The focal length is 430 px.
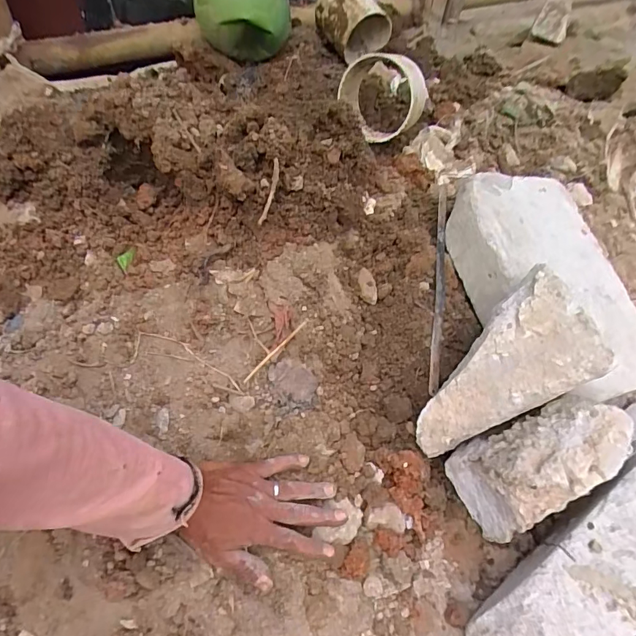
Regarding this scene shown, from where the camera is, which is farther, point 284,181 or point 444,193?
point 444,193

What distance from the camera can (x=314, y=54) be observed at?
3.146 feet

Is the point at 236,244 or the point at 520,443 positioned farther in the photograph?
the point at 236,244

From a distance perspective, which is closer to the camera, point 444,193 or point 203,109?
point 203,109

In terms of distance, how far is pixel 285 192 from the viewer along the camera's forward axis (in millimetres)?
501

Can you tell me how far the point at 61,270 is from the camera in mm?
475

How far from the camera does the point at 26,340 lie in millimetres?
442

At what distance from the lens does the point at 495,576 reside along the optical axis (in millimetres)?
471

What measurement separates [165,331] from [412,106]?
0.472 meters

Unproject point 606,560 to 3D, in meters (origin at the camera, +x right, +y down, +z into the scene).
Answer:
(0.248, 0.208, 0.382)

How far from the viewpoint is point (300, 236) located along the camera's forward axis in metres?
0.516

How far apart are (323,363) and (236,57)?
0.728 m

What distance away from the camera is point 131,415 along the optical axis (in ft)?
1.468

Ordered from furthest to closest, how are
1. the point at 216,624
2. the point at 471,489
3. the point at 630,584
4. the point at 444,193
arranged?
1. the point at 444,193
2. the point at 471,489
3. the point at 216,624
4. the point at 630,584

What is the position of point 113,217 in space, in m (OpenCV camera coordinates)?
(-0.240, -0.118, 0.495)

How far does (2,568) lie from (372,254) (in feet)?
1.783

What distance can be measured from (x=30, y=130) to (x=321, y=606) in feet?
2.009

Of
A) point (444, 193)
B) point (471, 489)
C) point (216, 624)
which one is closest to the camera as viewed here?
point (216, 624)

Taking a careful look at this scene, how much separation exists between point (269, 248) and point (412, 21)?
3.518 ft

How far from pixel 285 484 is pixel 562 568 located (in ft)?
0.843

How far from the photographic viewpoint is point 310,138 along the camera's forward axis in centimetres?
51.8

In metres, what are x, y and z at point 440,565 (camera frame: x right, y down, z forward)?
(0.129, 0.263, 0.466)

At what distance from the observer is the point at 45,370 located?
43.3 cm
